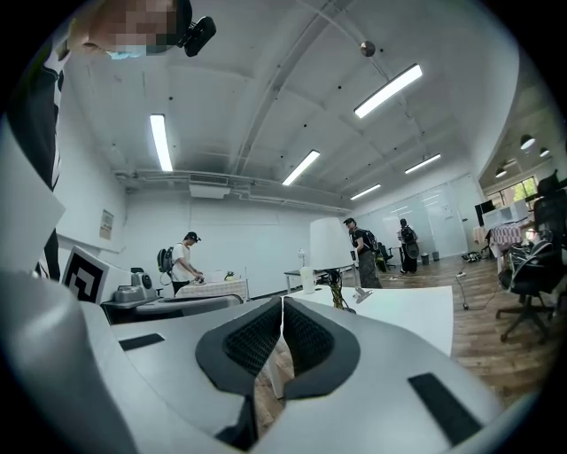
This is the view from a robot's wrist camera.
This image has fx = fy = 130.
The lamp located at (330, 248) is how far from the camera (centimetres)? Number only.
40.2
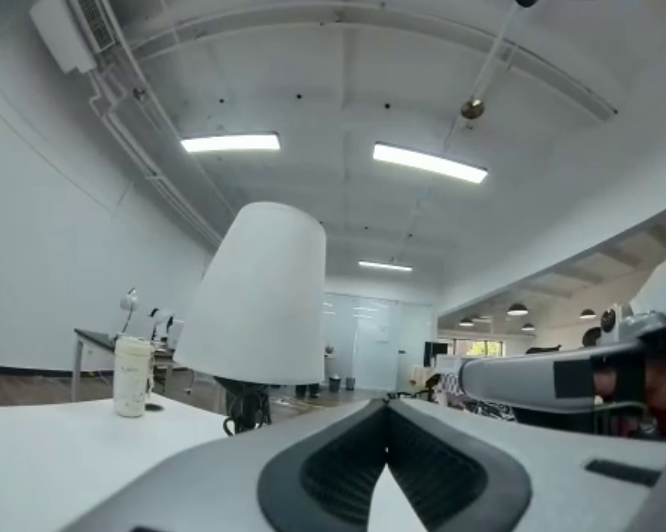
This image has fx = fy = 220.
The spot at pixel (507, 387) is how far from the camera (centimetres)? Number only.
10.2
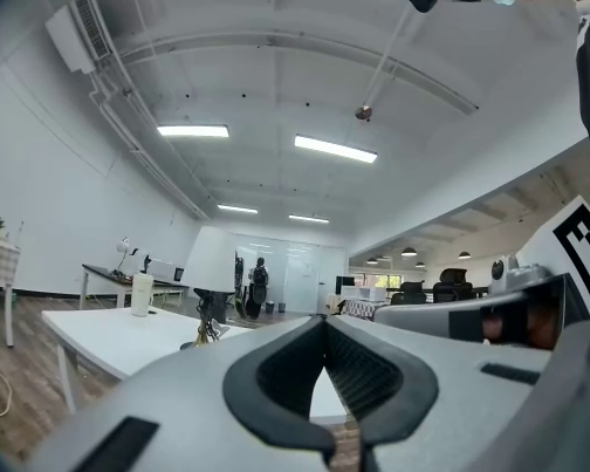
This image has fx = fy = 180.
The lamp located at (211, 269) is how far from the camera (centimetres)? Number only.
45.8
